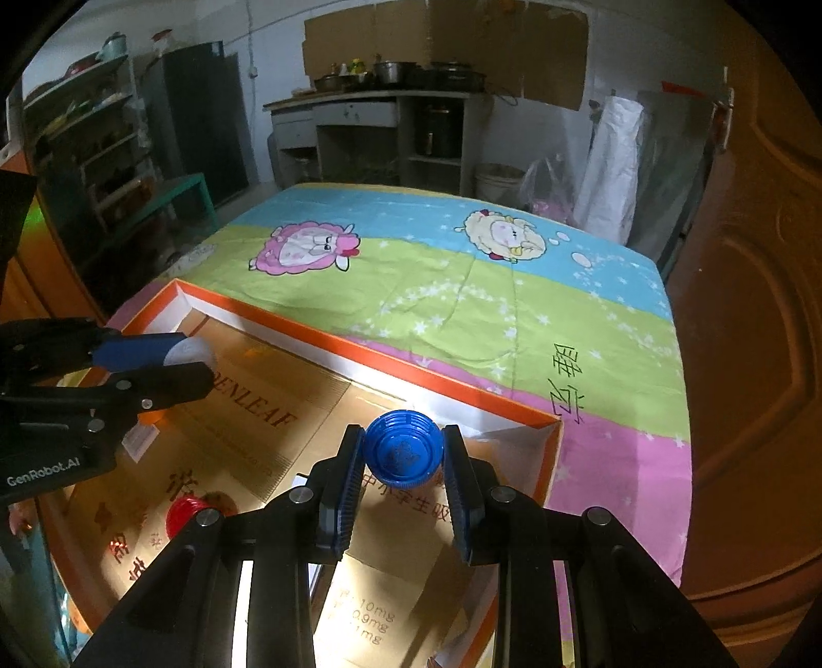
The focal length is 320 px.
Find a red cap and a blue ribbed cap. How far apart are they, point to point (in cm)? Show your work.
Red cap: at (183, 512), depth: about 11.3 cm
Blue ribbed cap: at (404, 448), depth: about 11.2 cm
Offset across the image: about 11.8 cm
Depth offset = 11.3 - 11.2 = 0.1 cm
Total distance = sqrt(offset across the image^2 + depth offset^2) = sqrt(11.8^2 + 0.1^2) = 11.8 cm
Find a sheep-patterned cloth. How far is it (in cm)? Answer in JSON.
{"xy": [463, 298], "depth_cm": 23.3}
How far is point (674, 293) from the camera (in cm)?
64.2
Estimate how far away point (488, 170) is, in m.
1.493
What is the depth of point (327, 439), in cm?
15.8
